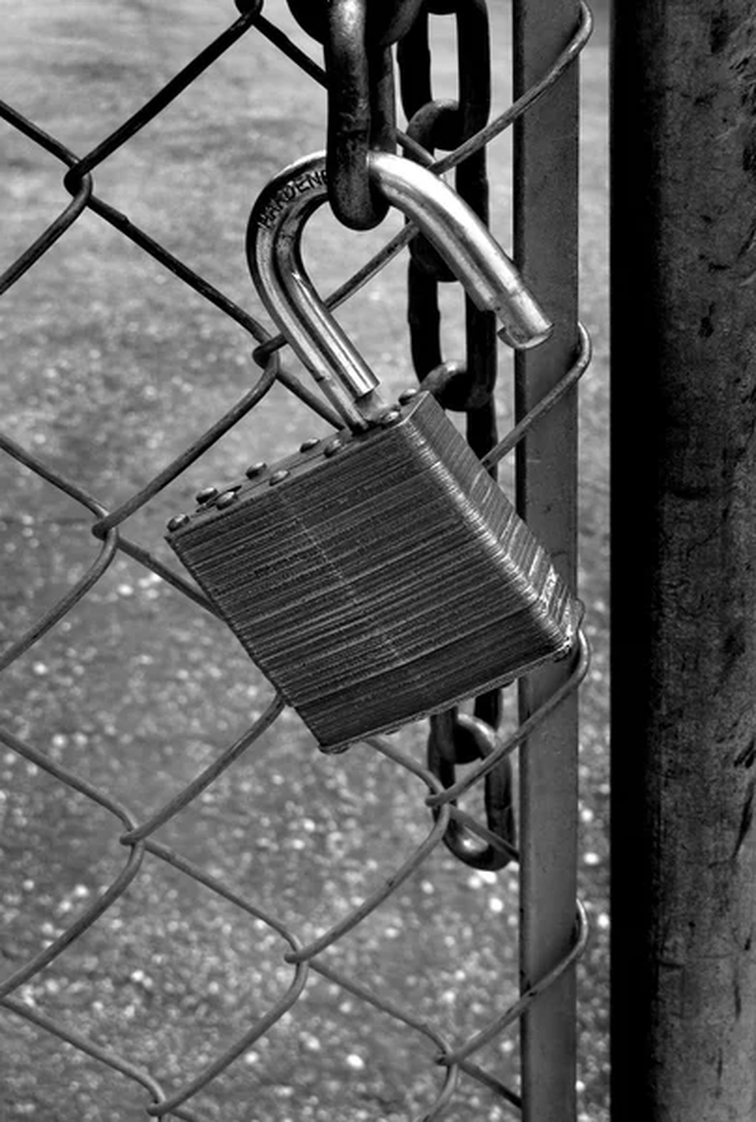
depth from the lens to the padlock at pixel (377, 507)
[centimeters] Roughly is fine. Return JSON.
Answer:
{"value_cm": 36}
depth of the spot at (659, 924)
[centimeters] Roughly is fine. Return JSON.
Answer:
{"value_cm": 43}
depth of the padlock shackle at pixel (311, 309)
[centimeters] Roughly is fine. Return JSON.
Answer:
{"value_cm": 36}
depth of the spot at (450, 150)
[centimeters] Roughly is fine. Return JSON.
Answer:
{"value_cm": 39}
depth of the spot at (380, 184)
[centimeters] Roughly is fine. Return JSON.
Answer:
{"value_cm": 34}
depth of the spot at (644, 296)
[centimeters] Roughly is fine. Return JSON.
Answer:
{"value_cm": 39}
